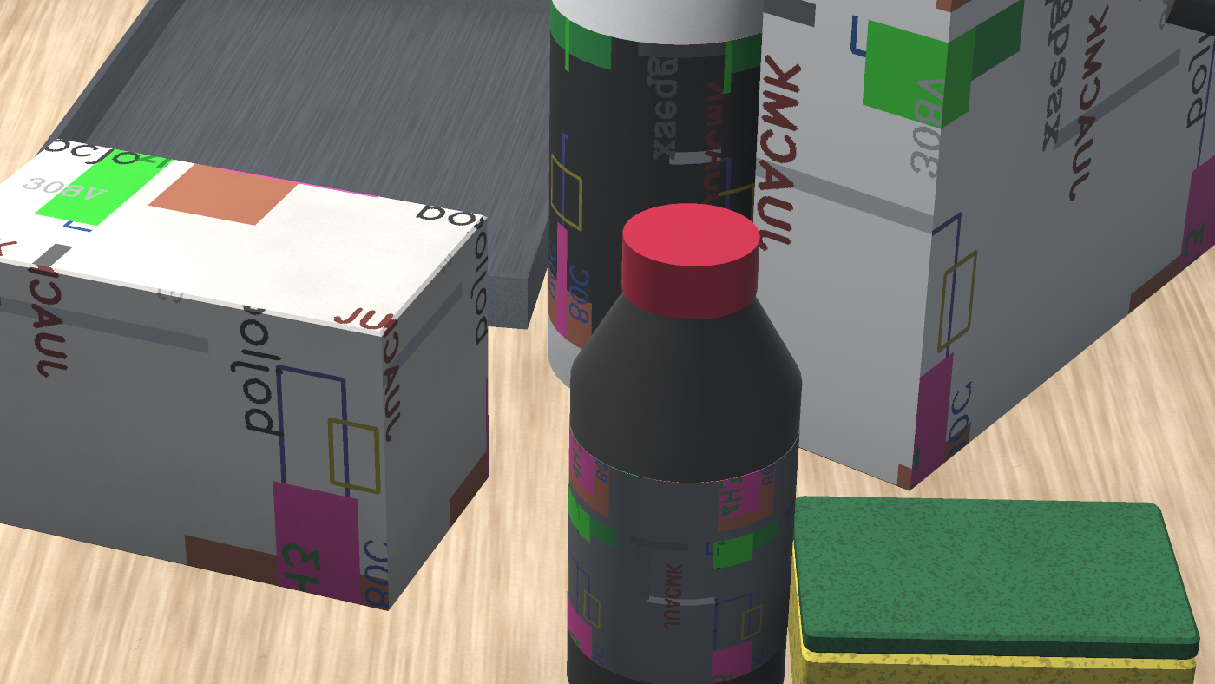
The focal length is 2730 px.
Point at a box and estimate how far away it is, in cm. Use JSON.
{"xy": [239, 369], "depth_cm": 65.3}
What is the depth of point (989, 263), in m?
0.720
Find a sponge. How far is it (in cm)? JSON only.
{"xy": [986, 593], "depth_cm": 62.6}
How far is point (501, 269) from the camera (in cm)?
82.4
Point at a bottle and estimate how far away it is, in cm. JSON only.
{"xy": [682, 464], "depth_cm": 59.4}
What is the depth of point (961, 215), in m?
0.697
